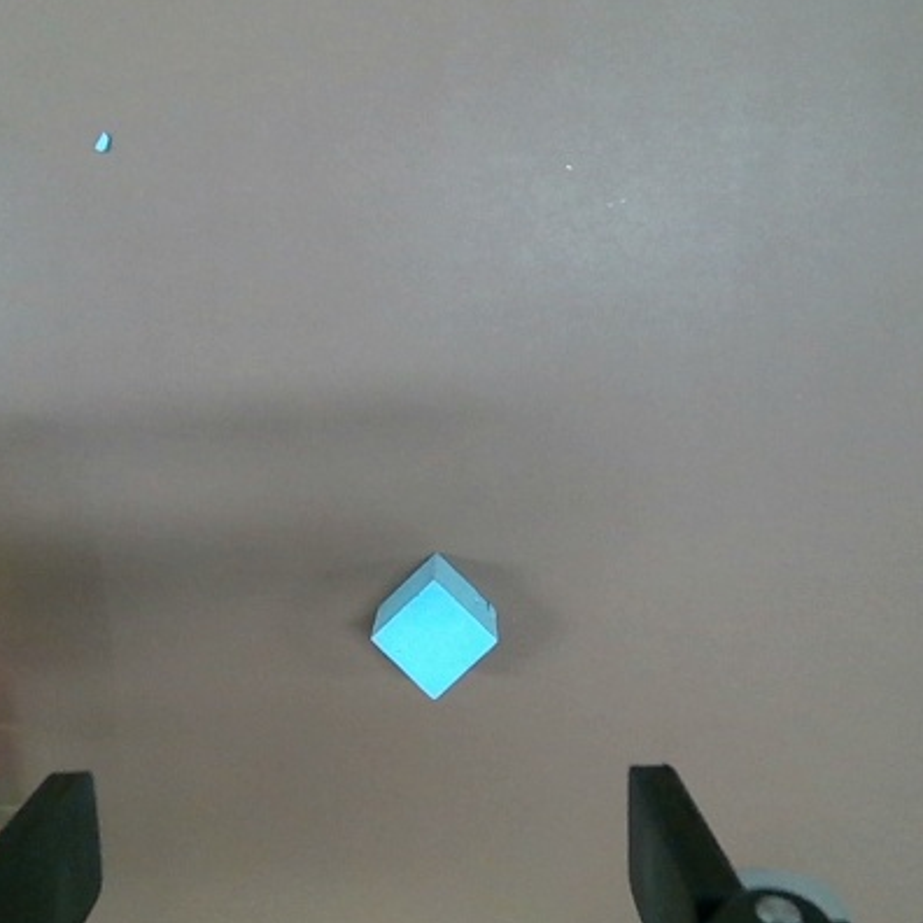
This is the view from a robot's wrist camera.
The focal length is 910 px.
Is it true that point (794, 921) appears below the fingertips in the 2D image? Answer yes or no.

yes

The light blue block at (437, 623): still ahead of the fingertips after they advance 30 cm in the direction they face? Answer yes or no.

yes

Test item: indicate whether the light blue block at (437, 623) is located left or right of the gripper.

right

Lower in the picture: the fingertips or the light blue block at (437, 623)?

the fingertips

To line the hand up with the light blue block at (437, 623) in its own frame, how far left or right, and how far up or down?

right 2.2 cm / down 9.7 cm

